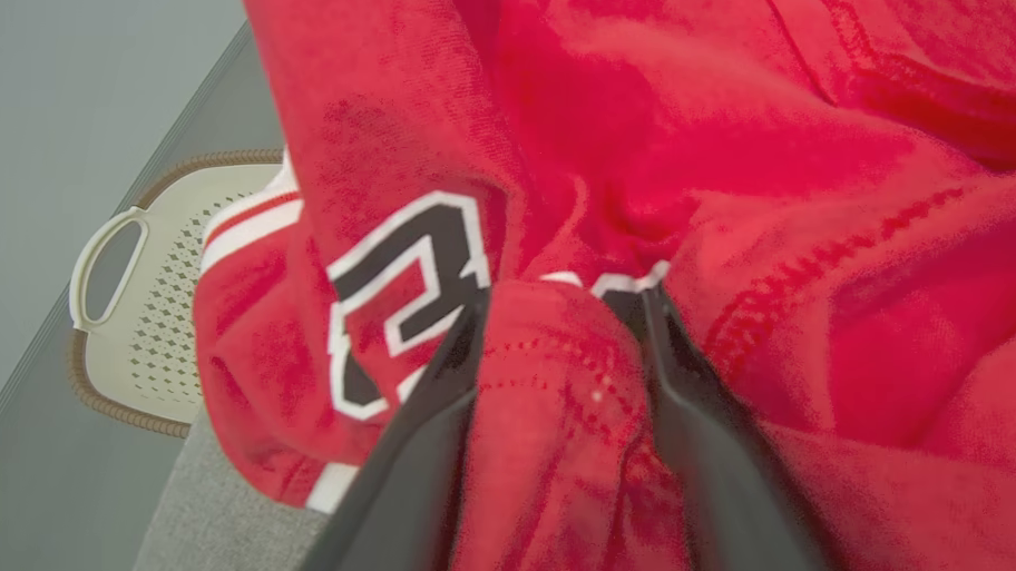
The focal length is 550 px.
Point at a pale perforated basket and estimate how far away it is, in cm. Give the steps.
Location: (132, 342)
Edge pixels: (112, 417), (196, 157)
Apparent span = sqrt((196 - 112)^2 + (417 - 157)^2) = 273 px
True span: about 23.6 cm
Distance from the camera = focal length * true span / apparent span = 550 * 23.6 / 273 = 47.5 cm
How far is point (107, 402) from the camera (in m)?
0.43
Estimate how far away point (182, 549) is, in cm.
15.3
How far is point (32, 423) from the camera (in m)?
0.55
